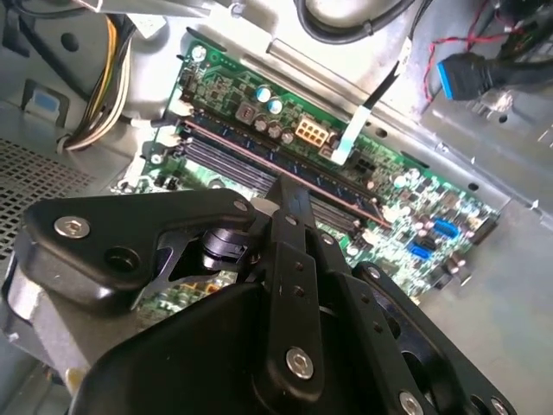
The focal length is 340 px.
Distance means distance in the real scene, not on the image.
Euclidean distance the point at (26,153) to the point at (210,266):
15.0 centimeters
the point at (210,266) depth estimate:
10.6 centimeters
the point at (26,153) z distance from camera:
18.6 centimeters
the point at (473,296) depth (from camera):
24.8 centimeters
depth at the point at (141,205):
8.7 centimeters
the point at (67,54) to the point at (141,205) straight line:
17.4 centimeters
